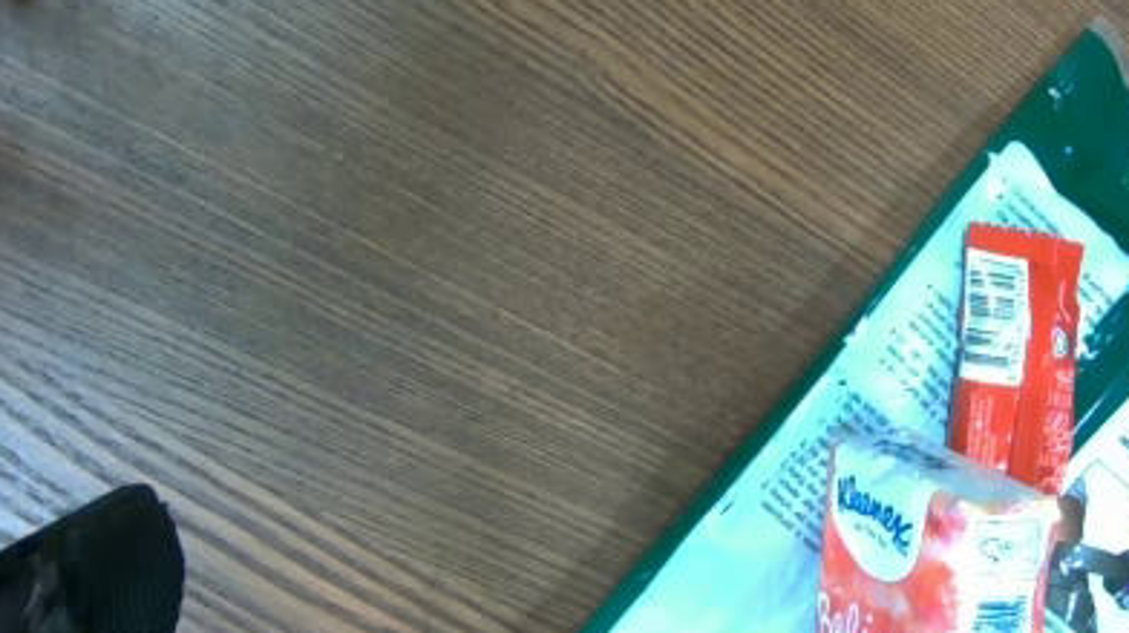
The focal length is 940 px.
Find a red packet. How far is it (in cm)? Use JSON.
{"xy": [1020, 315], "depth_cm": 23.0}
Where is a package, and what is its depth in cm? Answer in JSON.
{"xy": [937, 525], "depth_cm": 18.9}
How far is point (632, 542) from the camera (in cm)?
23.6
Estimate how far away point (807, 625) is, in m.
0.234
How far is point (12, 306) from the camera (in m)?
0.206
